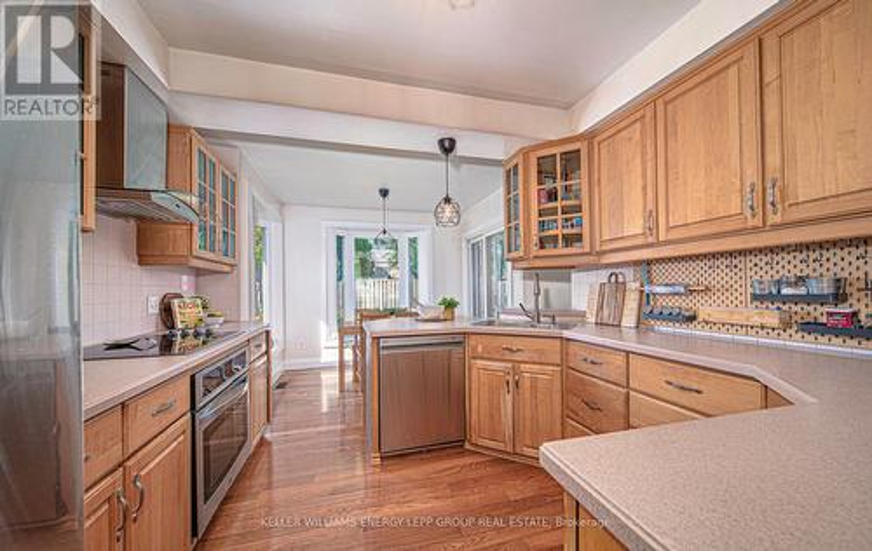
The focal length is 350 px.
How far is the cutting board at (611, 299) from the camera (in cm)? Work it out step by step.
Edge pixels: (615, 271), (610, 326)
Physical size ≈ 37.8 cm
Size in pixels = √((615 - 610)² + (326 - 271)²) = 55 px
Distance = focal length · physical size / size in pixels = 350 · 37.8 / 55 = 240.5 cm
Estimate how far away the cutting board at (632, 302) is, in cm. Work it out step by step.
Edge pixels: (634, 282), (629, 327)
Physical size ≈ 29.7 cm
Size in pixels = √((634 - 629)² + (327 - 282)²) = 45 px
Distance = focal length · physical size / size in pixels = 350 · 29.7 / 45 = 231.0 cm
